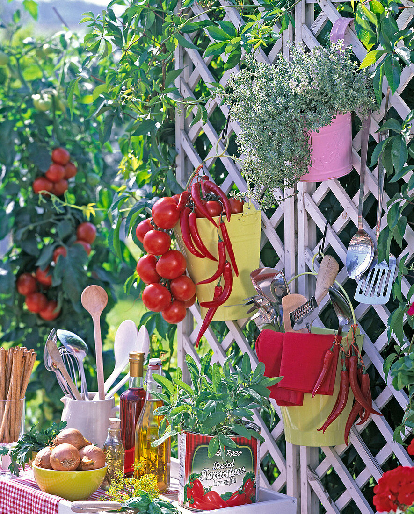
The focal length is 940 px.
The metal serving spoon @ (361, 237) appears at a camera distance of 1678 mm.
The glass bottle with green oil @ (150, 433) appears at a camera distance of 1755 mm.
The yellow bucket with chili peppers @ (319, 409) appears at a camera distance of 1701 mm.
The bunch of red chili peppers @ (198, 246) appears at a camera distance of 1831 mm.
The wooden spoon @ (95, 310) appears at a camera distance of 1932 mm.
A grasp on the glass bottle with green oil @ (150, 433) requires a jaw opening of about 64 mm.
